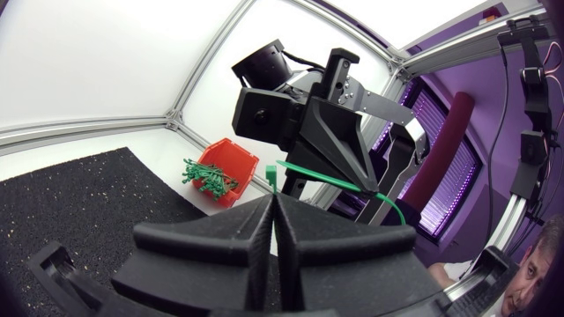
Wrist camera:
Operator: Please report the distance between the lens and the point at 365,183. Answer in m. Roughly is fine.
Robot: 0.10 meters
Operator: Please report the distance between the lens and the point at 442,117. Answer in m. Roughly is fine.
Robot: 2.28 meters
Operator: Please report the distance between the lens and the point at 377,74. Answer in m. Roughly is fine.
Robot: 0.72 meters
